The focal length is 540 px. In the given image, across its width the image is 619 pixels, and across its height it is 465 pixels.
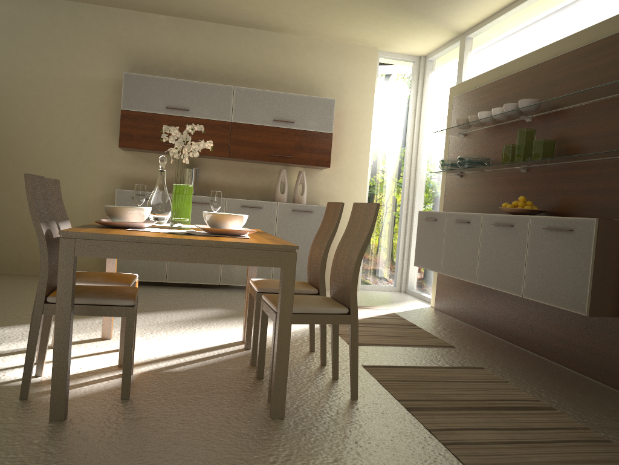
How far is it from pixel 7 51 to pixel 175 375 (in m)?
4.57

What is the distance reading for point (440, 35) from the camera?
19.5 ft

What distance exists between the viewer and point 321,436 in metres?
2.28

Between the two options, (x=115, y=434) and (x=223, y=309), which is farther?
(x=223, y=309)

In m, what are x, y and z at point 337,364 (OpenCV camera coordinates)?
(0.16, 0.76, 3.07)

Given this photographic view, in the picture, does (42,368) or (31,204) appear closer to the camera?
(31,204)

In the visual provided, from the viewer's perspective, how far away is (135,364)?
3.05 m

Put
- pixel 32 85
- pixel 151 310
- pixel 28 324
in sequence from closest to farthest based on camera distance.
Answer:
pixel 28 324, pixel 151 310, pixel 32 85

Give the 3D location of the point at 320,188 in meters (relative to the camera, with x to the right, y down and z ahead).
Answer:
(0.14, -0.53, 6.50)

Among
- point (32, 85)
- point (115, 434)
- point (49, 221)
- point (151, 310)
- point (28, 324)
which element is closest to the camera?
point (115, 434)

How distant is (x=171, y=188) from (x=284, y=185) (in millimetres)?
1290

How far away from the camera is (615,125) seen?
344cm

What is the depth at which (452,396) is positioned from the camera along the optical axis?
9.58ft

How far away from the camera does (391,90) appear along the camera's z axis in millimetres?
6747

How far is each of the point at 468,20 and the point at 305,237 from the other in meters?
2.85

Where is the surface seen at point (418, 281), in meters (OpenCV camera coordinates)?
(1.33, 0.60, 6.57)

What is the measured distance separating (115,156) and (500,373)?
4.57m

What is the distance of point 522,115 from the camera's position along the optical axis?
4.27 m

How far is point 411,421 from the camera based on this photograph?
2.52m

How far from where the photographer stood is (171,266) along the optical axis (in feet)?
19.2

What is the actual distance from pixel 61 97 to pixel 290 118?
8.17 feet

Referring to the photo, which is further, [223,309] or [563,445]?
[223,309]

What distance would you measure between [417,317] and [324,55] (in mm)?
3298
